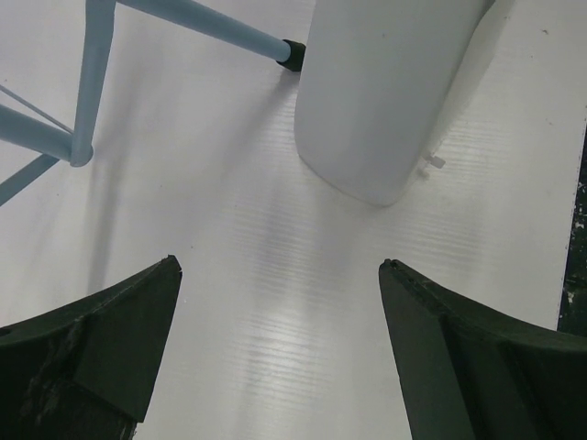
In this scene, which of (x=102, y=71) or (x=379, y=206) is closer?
(x=102, y=71)

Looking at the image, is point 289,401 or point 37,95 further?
point 37,95

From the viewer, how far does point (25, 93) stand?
30.3cm

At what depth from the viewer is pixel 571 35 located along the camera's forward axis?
0.833 ft

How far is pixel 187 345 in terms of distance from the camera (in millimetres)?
270

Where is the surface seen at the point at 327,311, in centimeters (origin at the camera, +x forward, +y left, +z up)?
(26.0, -2.3, -6.3)

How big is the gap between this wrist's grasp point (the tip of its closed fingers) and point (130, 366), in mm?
66

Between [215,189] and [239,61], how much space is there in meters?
0.103

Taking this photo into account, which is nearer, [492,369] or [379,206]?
[492,369]

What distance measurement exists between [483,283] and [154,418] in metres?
0.262

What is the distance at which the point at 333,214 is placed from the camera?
0.265 meters

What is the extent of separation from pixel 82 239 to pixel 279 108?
189mm

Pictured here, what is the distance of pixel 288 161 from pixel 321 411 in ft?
0.601

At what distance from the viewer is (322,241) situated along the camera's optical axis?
0.867 ft

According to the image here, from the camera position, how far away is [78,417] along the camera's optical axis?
0.261 ft

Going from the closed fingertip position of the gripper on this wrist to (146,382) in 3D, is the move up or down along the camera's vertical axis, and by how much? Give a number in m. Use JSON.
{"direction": "down", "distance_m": 0.033}

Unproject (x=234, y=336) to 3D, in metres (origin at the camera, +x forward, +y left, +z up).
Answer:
(0.267, 0.046, -0.084)

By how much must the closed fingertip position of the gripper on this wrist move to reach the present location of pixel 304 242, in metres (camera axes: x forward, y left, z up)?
(0.116, -0.013, 0.005)

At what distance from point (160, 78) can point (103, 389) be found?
26.2 centimetres

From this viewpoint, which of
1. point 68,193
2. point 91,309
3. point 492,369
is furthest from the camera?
point 68,193

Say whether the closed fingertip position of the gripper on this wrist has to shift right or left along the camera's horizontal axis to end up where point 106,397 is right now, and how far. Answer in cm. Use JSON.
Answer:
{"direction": "left", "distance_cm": 4.2}

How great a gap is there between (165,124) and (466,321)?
26.9 cm

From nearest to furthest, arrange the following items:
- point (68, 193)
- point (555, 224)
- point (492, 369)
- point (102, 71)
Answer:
point (492, 369) → point (102, 71) → point (555, 224) → point (68, 193)

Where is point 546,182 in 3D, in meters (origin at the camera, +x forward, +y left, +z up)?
(0.249, -0.176, 0.029)

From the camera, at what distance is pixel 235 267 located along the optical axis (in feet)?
0.887

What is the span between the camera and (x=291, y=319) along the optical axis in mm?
263

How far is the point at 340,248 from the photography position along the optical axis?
0.262m
